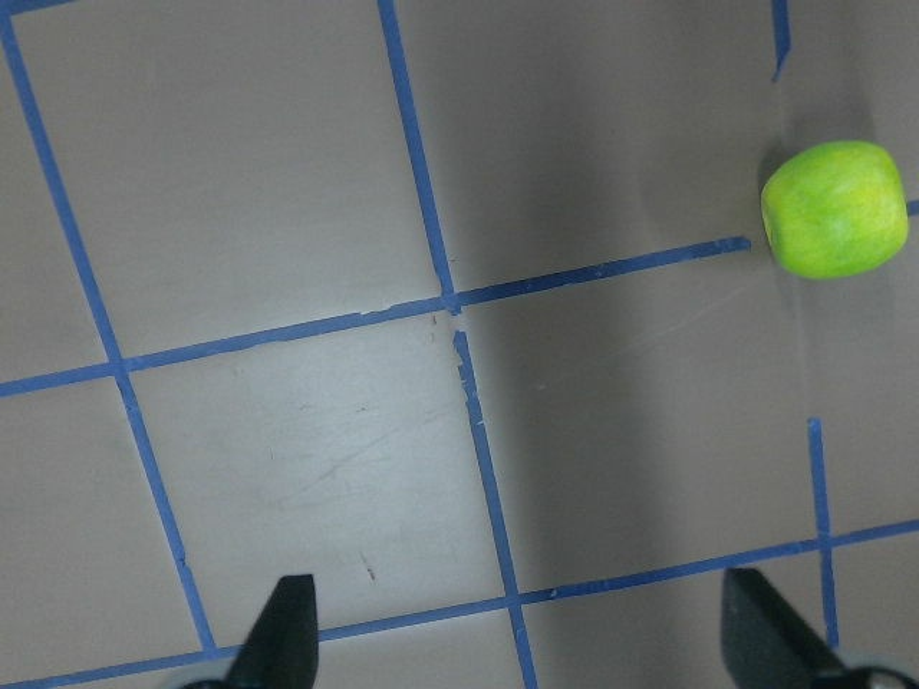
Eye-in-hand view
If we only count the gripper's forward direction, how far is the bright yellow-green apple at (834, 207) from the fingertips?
It's 240 millimetres.
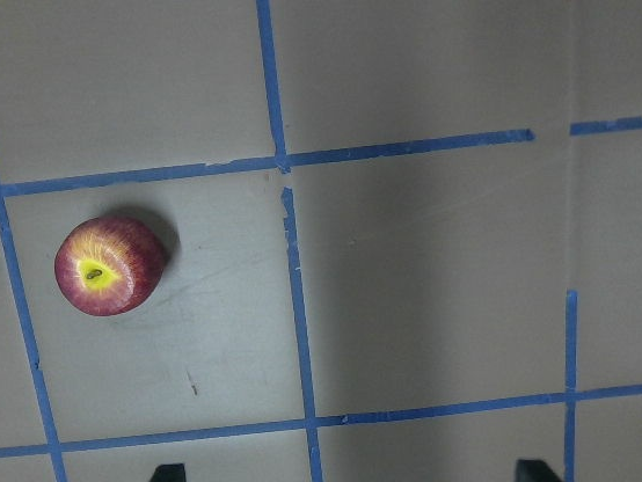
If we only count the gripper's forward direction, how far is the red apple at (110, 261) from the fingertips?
It's 252 millimetres.
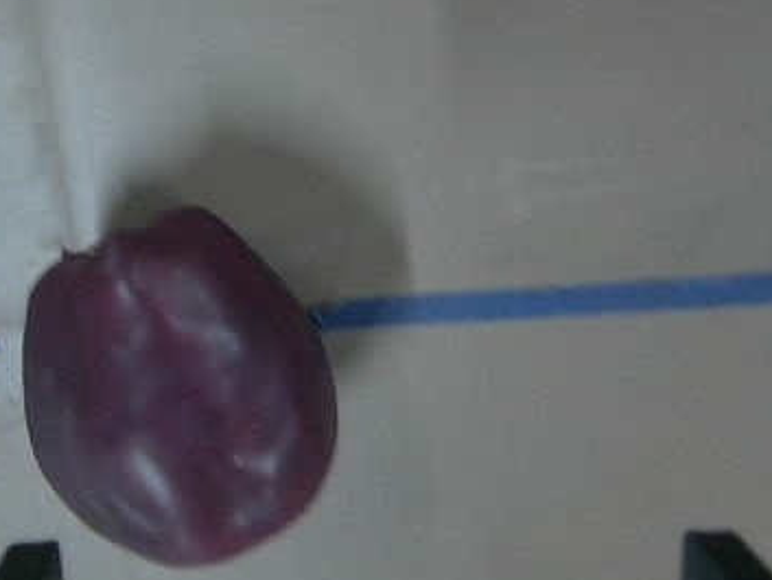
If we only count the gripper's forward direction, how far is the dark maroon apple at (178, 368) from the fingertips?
It's 89 millimetres.
